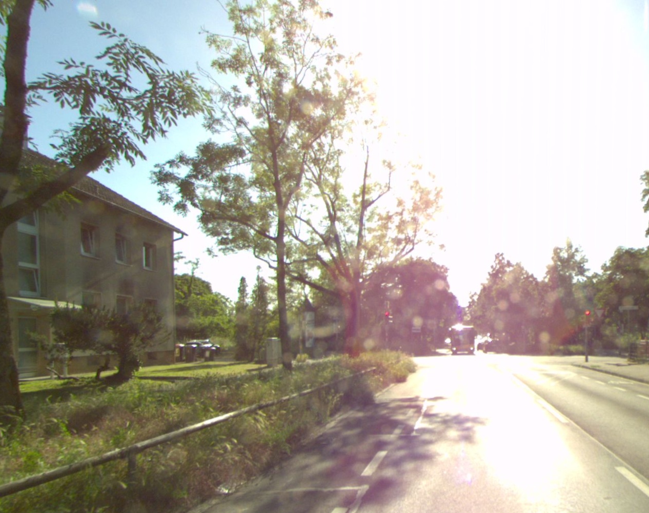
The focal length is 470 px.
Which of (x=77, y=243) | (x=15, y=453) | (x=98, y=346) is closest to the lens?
(x=15, y=453)

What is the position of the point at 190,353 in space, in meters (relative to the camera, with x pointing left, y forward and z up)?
(7.48, 30.85, -5.98)

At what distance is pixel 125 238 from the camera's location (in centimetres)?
2530

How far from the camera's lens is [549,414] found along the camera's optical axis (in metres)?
8.71

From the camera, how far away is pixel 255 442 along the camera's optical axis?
6.29 metres

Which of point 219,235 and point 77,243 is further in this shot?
point 77,243

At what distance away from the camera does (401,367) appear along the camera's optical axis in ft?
61.4

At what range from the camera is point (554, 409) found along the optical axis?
9309 mm

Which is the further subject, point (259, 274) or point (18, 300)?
point (259, 274)

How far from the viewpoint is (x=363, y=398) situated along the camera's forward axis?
11.8 m

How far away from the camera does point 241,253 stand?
72.9 feet

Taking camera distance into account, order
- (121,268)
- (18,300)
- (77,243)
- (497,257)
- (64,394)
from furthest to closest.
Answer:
(497,257)
(121,268)
(77,243)
(18,300)
(64,394)

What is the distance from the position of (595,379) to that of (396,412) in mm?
10275

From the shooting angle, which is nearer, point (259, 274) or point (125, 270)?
point (125, 270)

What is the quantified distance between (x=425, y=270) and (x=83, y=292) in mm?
46457

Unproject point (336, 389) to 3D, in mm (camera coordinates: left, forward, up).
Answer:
(-323, 11210, -3146)

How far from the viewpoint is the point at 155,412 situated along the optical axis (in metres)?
8.83

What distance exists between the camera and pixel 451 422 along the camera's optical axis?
8.47 metres

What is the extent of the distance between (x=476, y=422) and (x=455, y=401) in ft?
9.42

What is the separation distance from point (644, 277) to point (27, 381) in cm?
2751

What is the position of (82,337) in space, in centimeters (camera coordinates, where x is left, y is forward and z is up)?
(629, 1520, -239)

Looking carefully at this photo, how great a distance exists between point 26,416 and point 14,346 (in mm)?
12869

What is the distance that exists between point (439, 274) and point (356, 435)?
56.2m
